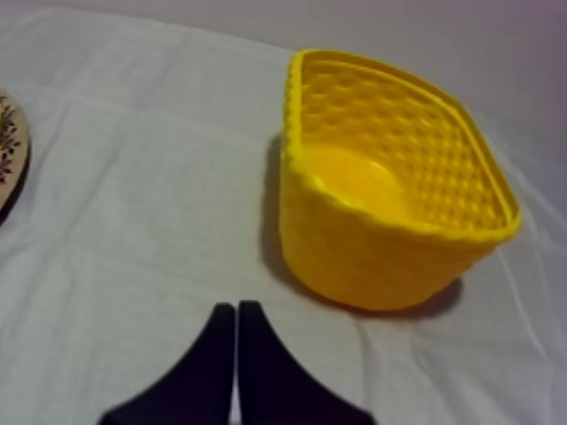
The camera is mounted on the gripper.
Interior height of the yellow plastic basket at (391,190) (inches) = 4.0 inches
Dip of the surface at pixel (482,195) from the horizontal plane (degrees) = 82°
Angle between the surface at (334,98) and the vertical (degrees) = 6°
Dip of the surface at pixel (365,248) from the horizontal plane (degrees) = 84°
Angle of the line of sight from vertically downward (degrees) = 46°
